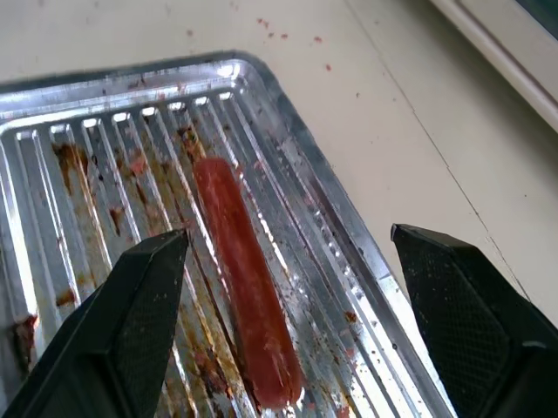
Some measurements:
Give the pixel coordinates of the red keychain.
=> This photo doesn't show any red keychain.
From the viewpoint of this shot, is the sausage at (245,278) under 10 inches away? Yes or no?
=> Yes.
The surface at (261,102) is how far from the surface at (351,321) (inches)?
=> 4.5 inches.
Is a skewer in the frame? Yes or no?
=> No.
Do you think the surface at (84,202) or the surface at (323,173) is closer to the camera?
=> The surface at (84,202).
